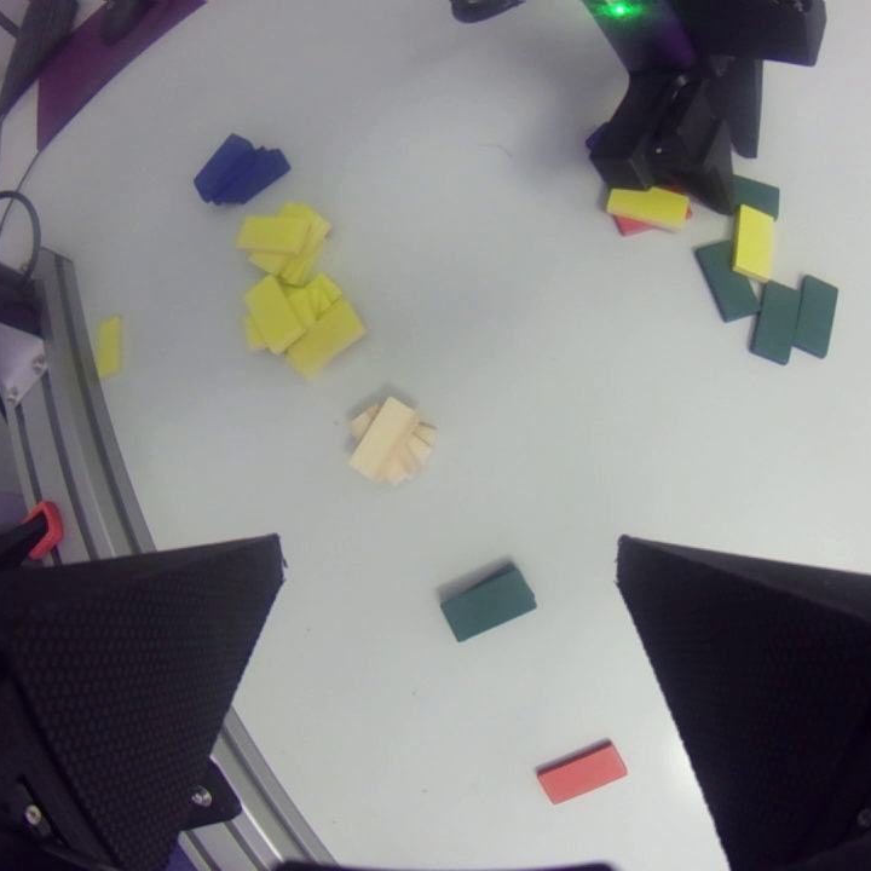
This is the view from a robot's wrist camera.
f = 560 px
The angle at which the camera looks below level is 74°.
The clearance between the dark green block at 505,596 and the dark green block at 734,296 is 16.2cm.
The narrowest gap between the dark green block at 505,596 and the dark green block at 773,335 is 15.8cm.
